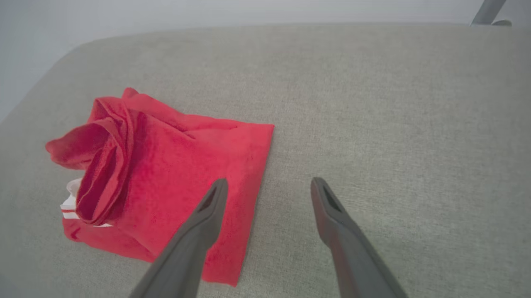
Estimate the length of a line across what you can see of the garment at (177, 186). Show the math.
Real span ≈ 20.1 cm
Endpoints: (50, 153), (253, 206)
Span in pixels = √((253 − 50)² + (206 − 153)²) = 210 px
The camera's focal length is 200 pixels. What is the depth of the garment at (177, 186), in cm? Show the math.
Depth = focal length × real span / span in pixels = 200 × 20.1 / 210 = 19.1 cm
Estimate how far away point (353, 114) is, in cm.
22.9
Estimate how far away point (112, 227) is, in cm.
21.3
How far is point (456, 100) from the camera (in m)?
0.218
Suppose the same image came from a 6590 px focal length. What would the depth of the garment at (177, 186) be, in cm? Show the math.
Depth = focal length × real span / span in pixels = 6590 × 20.1 / 210 = 630.8 cm
